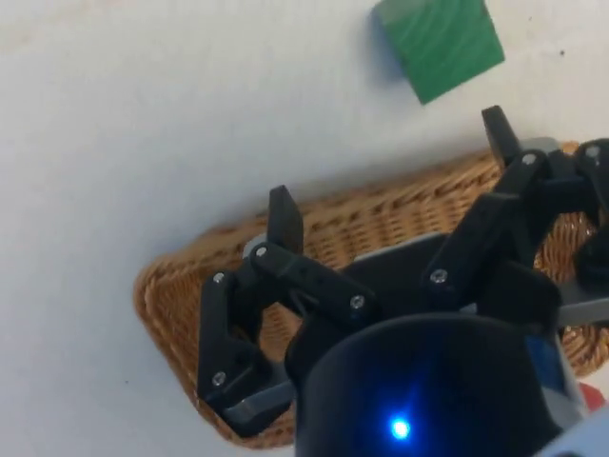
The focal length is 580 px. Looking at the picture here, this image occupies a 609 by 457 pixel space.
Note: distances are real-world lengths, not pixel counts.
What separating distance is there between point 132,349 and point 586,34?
39.2 cm

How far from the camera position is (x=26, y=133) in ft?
1.206

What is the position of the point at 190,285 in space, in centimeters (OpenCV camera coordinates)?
(-8.1, 3.2, 40.3)

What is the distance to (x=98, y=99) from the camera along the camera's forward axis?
0.358 metres

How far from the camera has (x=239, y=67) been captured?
1.148 feet

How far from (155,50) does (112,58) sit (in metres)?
0.026

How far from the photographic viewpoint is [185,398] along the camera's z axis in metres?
0.500

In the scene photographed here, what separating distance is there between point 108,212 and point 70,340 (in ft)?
0.412

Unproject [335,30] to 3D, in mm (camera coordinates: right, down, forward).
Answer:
(17, -122, 341)

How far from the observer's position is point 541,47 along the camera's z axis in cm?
35.1

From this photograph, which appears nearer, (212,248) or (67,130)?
(212,248)

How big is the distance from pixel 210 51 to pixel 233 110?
3.8 cm

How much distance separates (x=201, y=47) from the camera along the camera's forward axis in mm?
343

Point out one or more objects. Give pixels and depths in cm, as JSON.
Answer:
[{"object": "green block", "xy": [438, 39], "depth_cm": 29.5}]

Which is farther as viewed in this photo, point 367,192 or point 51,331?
point 51,331

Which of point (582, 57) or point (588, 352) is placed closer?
point (582, 57)

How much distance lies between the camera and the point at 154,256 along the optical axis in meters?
0.422

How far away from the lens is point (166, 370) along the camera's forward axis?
0.483m
